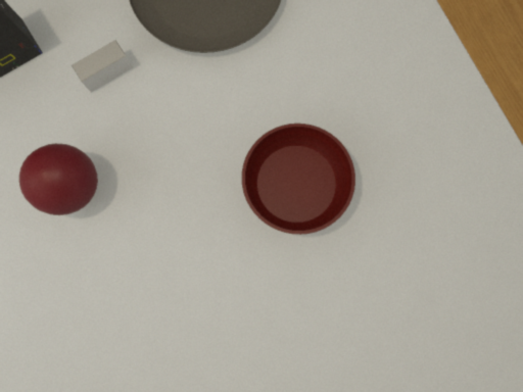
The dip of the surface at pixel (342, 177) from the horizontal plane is 62°.
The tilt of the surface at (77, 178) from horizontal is 51°.
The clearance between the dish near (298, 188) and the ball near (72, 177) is 5.3 in.
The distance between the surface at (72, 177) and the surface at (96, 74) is 4.6 in.
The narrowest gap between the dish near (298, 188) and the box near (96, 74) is 6.2 in.
